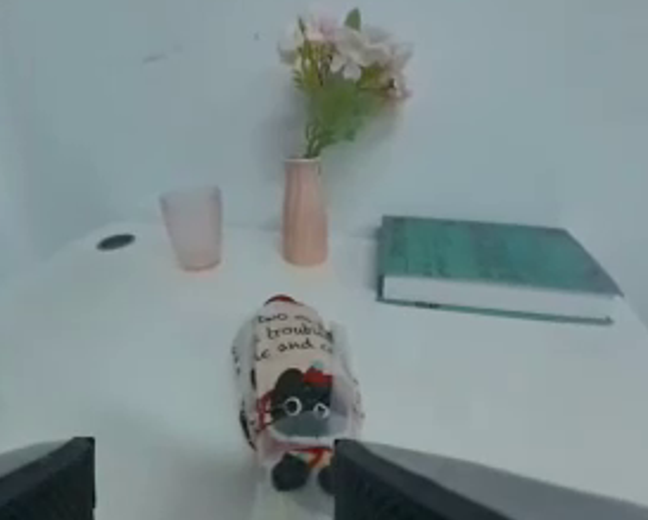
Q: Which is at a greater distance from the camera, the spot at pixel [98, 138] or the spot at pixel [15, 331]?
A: the spot at pixel [98, 138]
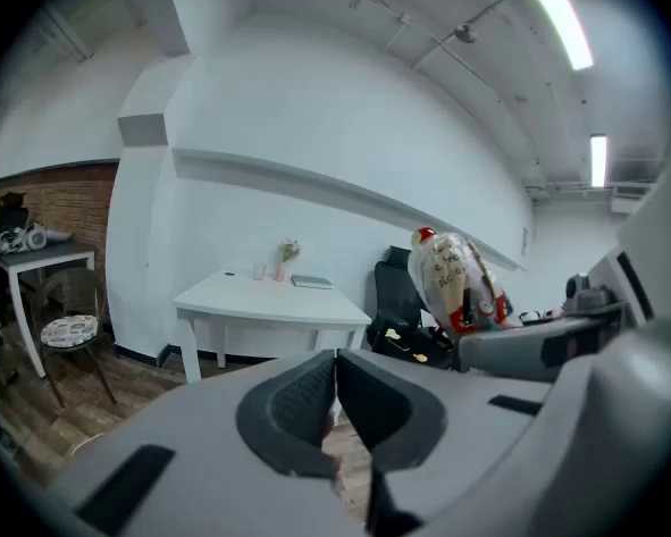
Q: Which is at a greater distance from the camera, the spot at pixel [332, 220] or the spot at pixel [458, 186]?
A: the spot at pixel [458, 186]
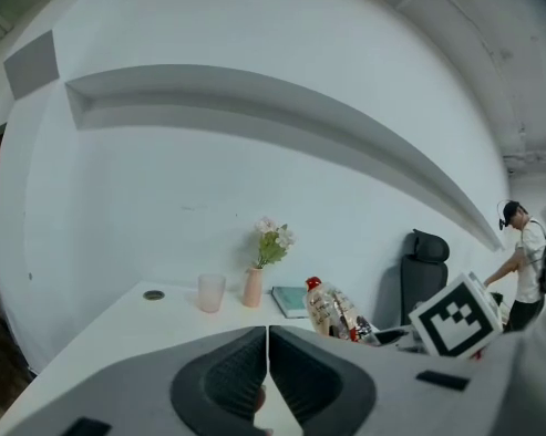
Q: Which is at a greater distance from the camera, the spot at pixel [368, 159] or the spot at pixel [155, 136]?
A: the spot at pixel [368, 159]
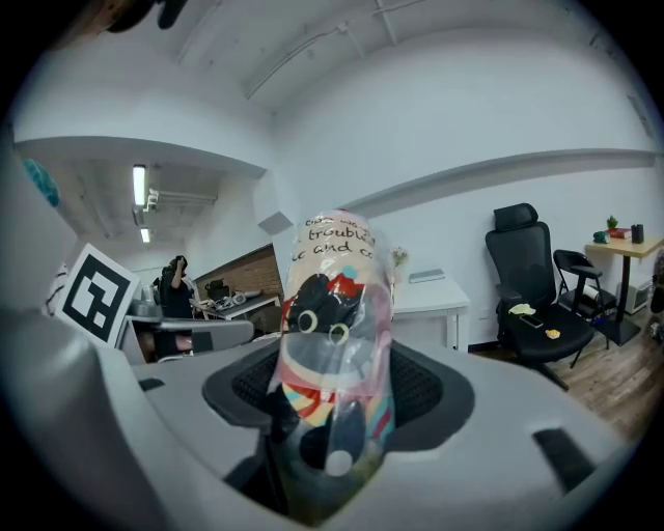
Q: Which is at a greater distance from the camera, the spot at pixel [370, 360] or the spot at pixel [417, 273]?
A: the spot at pixel [417, 273]
